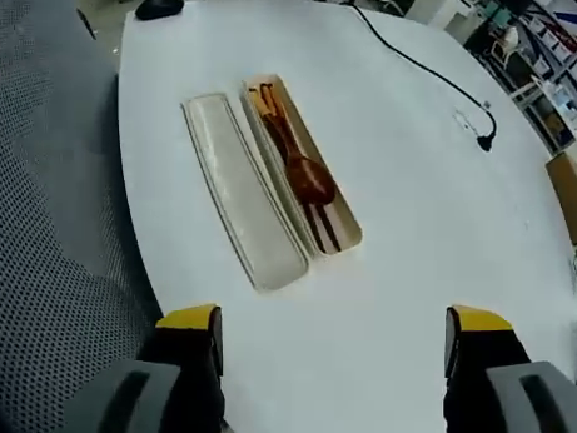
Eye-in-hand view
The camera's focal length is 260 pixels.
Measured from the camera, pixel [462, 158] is 384 millimetres away.
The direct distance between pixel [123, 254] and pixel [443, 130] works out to 515 millimetres.
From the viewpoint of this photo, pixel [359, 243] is 268 millimetres away.
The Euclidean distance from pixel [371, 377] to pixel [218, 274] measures 171 millimetres.
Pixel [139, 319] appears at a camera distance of 190 millimetres.
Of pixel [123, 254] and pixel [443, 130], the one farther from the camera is pixel [443, 130].
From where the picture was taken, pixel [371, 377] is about 210 millimetres away.
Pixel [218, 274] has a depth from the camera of 223 millimetres.
